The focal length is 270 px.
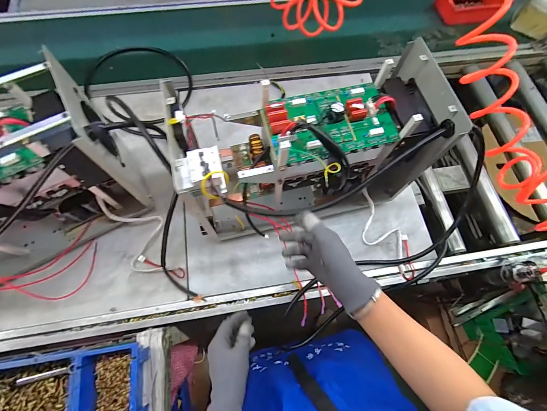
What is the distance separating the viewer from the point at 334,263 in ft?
1.285

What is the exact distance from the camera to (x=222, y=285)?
0.620 m

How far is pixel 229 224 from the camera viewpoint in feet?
2.159

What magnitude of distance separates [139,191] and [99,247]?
164 millimetres

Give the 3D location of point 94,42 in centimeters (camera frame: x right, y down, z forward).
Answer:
(-59.6, -54.3, 91.2)

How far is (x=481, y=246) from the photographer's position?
1.309 metres

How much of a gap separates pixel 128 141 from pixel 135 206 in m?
0.185

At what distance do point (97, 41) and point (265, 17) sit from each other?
0.583 metres

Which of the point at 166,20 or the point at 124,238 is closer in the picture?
the point at 124,238

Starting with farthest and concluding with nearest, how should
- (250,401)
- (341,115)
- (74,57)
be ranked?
1. (74,57)
2. (250,401)
3. (341,115)

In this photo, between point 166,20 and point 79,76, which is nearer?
point 79,76

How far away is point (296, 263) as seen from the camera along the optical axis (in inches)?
17.13

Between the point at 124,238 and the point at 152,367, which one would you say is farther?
the point at 124,238

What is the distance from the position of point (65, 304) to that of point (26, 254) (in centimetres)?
15.0

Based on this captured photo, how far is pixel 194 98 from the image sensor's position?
2.654 feet

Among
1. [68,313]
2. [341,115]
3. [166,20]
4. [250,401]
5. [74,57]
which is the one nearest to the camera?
[341,115]

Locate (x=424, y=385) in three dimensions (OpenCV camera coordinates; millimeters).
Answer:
(188, 224, 342)

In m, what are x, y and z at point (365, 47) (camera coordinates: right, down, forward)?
(0.324, -0.553, 0.963)

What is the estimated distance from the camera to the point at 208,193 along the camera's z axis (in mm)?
399

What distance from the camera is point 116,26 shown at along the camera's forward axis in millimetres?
944

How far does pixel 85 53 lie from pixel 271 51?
0.627 meters

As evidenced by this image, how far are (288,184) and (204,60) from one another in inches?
30.90

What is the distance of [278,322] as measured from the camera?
613 mm
